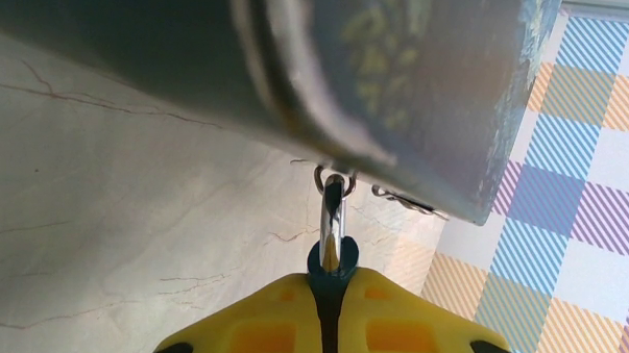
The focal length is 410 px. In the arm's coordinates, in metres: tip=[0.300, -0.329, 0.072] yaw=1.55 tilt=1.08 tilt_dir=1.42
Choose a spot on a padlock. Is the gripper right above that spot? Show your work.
Padlock: pixel (332, 265)
Spot straight below the gripper: (164, 223)
Offset right in the image ~ 0.001 m
Offset up in the image ~ 0.011 m, ignoring height (the point only appears below the landing spot because of the viewpoint)
Image right, in the arm's axes = (cos(yaw), sin(yaw)) = (cos(1.55), sin(1.55)) = (0.021, 1.000)
Image up, in the arm's axes = (-sin(yaw), cos(yaw)) = (-1.000, 0.021)
Move = offset right * image right + offset up * image up = 0.001 * (0.021, 1.000) + 0.011 * (-1.000, 0.021) = (-0.011, 0.001) m
New position = tip + move = (0.300, -0.329) + (-0.011, 0.001) = (0.289, -0.328) m
Distance to move = sqrt((-0.011)**2 + 0.001**2) = 0.011 m
Lined up (within 0.02 m)? 0.011 < 0.02, so yes
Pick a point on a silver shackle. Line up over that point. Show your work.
Silver shackle: pixel (330, 209)
Spot straight below the gripper: (164, 223)
Offset right in the image ~ 0.010 m
Offset up in the image ~ 0.017 m
Image right, in the arm's axes = (cos(yaw), sin(yaw)) = (cos(1.55), sin(1.55)) = (0.021, 1.000)
Image up, in the arm's axes = (-sin(yaw), cos(yaw)) = (-1.000, 0.021)
Move = offset right * image right + offset up * image up = 0.010 * (0.021, 1.000) + 0.017 * (-1.000, 0.021) = (-0.017, 0.010) m
New position = tip + move = (0.300, -0.329) + (-0.017, 0.010) = (0.283, -0.319) m
Distance to move = sqrt((-0.017)**2 + 0.010**2) = 0.01972 m
Lined up before moving (within 0.02 m)? 0.01972 < 0.02, so yes
